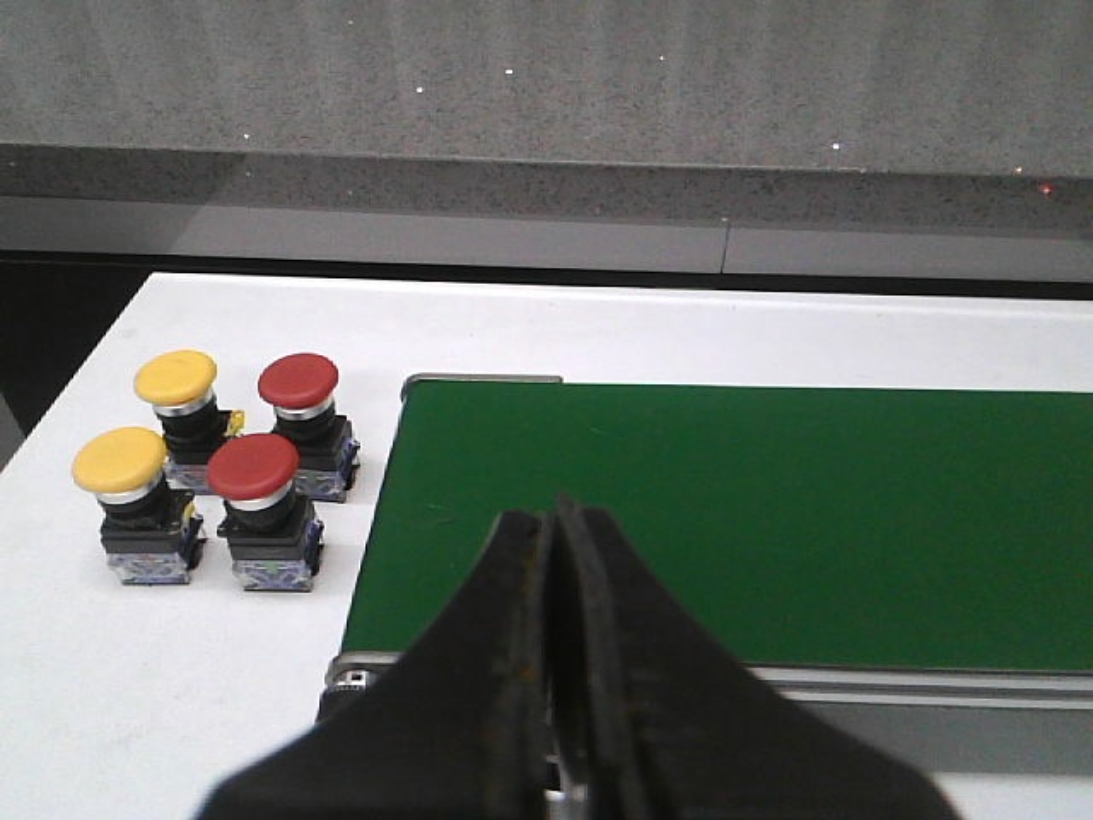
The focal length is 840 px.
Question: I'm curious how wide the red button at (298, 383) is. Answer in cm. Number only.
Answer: 3.7

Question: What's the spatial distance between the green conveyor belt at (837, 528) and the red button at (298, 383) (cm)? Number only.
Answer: 25.3

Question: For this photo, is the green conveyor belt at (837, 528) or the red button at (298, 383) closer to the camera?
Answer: green conveyor belt

